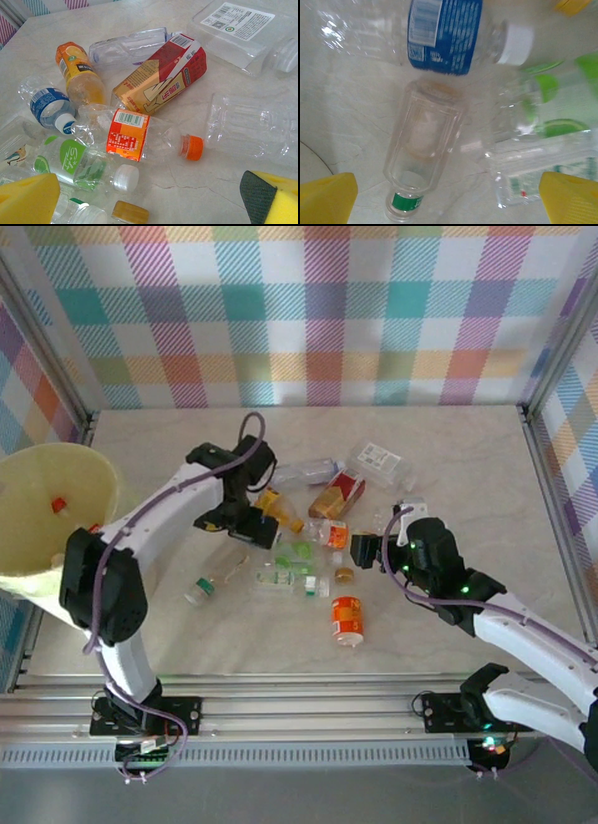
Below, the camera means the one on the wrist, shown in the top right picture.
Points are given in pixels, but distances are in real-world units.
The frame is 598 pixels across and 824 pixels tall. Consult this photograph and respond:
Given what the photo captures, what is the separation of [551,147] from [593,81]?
0.198 feet

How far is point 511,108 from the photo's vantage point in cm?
17.7

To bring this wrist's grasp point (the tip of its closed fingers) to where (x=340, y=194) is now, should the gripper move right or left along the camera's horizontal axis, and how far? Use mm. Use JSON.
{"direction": "left", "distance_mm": 48}

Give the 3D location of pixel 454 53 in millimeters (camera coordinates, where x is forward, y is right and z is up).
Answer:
(125, 6, 40)

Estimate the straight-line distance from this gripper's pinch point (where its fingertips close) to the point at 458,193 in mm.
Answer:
164

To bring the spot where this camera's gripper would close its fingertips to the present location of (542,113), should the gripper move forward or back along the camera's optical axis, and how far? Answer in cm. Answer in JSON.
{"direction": "forward", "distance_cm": 4.3}

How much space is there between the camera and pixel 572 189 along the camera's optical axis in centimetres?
7.1

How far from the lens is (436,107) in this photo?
0.651 ft

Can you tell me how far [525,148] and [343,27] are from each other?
173 millimetres

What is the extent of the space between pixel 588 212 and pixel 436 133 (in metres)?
0.157

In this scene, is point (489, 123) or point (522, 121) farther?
point (489, 123)

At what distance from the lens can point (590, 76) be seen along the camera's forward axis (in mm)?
127

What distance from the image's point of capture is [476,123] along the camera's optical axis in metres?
0.205

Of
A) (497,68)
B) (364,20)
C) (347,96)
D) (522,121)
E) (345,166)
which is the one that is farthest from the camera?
(345,166)

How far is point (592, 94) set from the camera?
12.9 centimetres

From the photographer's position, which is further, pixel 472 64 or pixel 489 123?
pixel 489 123

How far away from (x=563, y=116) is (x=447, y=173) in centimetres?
14.8

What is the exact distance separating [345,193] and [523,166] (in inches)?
5.20

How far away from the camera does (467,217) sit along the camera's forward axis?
252 mm

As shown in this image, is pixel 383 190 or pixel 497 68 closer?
pixel 497 68

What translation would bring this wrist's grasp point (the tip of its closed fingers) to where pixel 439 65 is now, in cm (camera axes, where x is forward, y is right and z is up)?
(4.2, -0.6, 7.0)

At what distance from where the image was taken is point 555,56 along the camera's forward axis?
175mm

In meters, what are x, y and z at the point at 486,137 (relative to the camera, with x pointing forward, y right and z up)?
(0.210, 0.046, -0.029)

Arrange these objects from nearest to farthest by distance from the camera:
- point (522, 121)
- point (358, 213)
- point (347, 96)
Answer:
point (522, 121), point (347, 96), point (358, 213)

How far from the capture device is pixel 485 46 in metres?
0.133

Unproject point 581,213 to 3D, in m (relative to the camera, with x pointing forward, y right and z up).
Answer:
(0.067, 0.050, -0.037)

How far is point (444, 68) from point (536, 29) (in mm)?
101
